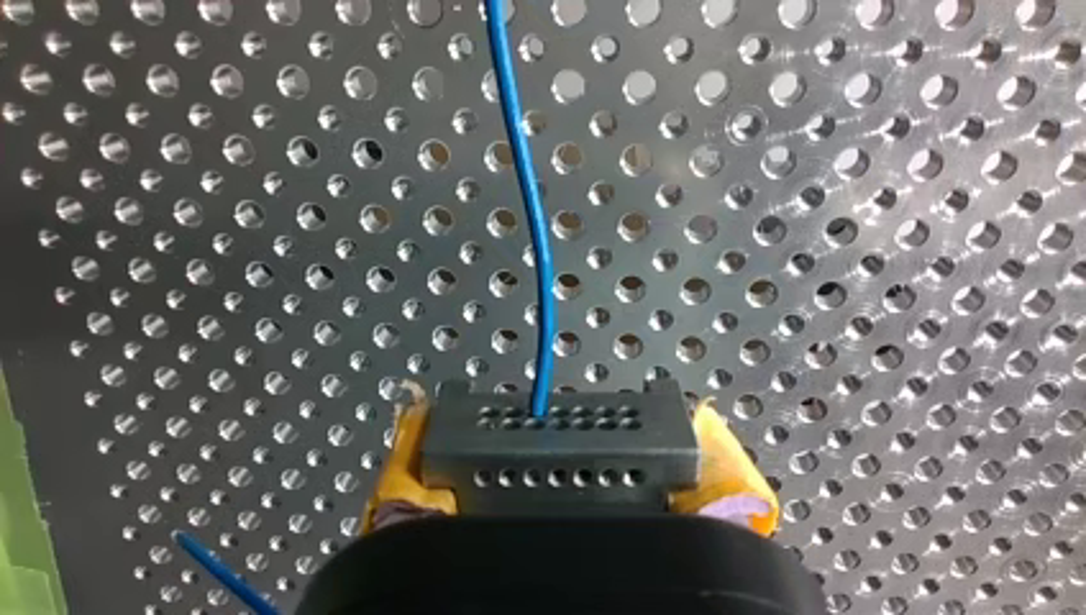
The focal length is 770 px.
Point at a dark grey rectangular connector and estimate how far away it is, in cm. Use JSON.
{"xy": [598, 459], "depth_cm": 11.3}
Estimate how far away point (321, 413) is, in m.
0.272
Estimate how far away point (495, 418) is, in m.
0.122
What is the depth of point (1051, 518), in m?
0.262
